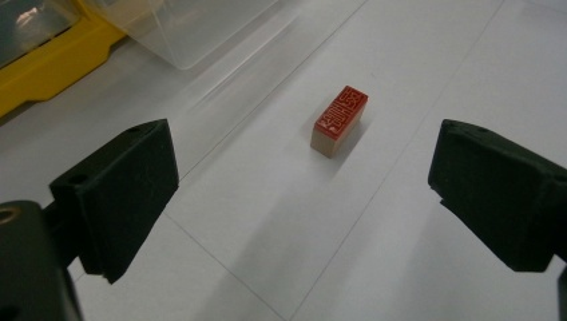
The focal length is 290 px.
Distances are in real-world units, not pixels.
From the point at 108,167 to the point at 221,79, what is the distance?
148 mm

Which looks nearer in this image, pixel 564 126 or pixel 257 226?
pixel 257 226

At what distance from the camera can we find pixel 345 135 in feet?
0.551

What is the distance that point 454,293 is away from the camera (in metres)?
0.132

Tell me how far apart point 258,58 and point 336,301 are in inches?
6.51

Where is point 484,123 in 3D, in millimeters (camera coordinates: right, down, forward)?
(125, -22, 178)

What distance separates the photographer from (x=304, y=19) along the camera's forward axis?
0.232m

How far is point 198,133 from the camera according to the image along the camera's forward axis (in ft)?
0.589

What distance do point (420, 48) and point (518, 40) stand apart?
0.242 ft

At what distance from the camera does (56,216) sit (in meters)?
0.062

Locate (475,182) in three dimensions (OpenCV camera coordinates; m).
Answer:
(0.052, 0.006, 0.077)

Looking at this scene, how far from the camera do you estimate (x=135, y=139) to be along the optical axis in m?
0.077

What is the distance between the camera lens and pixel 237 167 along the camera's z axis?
0.167m

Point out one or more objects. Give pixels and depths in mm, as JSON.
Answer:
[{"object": "block", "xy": [340, 121], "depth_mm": 154}]

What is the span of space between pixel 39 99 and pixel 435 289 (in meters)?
0.262

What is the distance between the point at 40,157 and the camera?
17.5 cm

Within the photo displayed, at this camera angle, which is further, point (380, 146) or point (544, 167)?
point (380, 146)

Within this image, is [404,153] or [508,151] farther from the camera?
[404,153]
